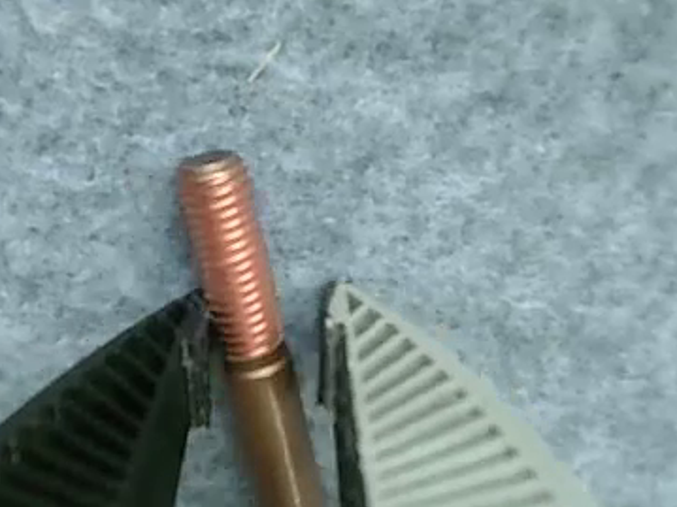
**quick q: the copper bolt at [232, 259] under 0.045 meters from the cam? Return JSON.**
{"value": false}

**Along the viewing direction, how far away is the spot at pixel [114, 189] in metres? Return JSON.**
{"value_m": 0.111}

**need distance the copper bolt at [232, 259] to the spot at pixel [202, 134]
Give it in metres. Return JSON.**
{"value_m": 0.017}

